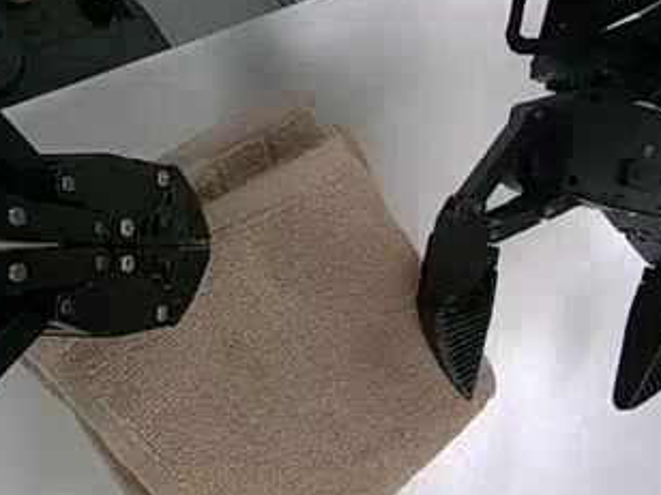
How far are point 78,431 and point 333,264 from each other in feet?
0.42

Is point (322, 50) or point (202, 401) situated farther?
point (322, 50)

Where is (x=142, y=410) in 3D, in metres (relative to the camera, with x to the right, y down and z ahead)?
(-0.075, 0.066, 0.193)

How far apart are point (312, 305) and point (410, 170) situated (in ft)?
0.48

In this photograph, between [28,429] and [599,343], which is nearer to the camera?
[28,429]

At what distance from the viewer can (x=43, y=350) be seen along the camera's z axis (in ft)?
0.60

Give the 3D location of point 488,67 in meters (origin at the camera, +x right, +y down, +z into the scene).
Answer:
(0.133, -0.153, 0.382)

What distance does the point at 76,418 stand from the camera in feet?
0.66

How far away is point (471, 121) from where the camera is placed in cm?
36.1

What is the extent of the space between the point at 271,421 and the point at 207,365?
39mm

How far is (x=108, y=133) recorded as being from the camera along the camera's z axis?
23.9 centimetres

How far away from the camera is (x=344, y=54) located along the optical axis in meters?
0.32

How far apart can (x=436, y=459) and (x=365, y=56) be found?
10.83 inches

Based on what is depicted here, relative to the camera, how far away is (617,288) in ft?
1.36

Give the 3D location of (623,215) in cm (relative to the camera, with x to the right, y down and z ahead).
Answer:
(13.8, -1.5, 20.9)

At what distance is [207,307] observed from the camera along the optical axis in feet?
0.68

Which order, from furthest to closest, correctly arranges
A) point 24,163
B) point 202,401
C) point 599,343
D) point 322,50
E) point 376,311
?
point 599,343 > point 322,50 > point 376,311 > point 202,401 > point 24,163

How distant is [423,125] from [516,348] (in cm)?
18.1

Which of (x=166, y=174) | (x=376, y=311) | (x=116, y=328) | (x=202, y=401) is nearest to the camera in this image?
(x=116, y=328)

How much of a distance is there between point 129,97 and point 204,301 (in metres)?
0.12

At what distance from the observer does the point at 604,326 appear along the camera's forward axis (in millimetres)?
397

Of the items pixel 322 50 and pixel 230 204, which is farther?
pixel 322 50

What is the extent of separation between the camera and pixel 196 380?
20.3cm
